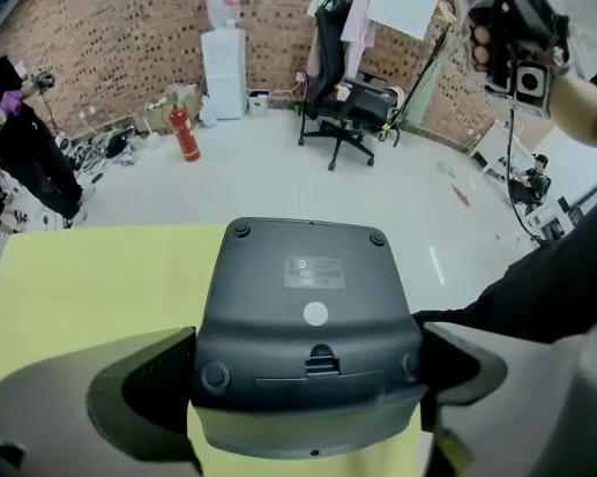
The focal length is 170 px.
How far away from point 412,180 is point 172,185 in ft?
6.42

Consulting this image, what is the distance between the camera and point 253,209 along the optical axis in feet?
3.44

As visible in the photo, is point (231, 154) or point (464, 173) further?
point (464, 173)

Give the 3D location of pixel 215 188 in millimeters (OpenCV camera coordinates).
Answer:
(-561, -332, 1105)

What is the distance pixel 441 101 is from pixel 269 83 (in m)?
2.10

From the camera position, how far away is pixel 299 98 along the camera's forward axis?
5.273 ft

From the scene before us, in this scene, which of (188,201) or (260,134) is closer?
(188,201)

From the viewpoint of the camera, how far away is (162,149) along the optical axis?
129.1 cm

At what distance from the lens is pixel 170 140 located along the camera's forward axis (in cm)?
134.8

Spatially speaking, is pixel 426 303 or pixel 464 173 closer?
pixel 426 303

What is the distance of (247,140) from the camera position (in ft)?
4.50

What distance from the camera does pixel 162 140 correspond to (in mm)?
1345

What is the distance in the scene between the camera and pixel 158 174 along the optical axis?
114.9 centimetres

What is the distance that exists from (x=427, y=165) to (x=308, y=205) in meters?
1.50

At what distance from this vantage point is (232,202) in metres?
1.06

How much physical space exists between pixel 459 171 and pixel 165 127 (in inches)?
130.30

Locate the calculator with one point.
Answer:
(307, 290)

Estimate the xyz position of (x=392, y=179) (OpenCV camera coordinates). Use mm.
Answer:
(782, -503, 1312)
